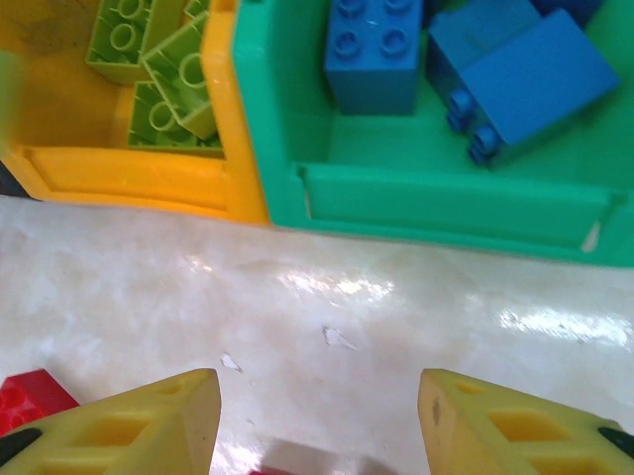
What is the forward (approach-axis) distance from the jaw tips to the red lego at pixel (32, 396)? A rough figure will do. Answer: 7 cm
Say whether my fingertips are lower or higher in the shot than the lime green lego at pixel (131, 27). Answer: Lower
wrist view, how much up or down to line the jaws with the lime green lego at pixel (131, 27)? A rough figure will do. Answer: 8 cm up
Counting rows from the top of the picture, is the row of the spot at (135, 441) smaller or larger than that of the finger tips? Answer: Larger
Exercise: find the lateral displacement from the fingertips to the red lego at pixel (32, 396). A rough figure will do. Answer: 14 cm to the left
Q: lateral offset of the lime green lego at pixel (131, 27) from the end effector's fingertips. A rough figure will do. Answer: 9 cm to the left
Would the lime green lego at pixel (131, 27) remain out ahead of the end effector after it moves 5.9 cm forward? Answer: Yes
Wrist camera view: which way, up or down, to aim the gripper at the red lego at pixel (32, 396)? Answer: Down
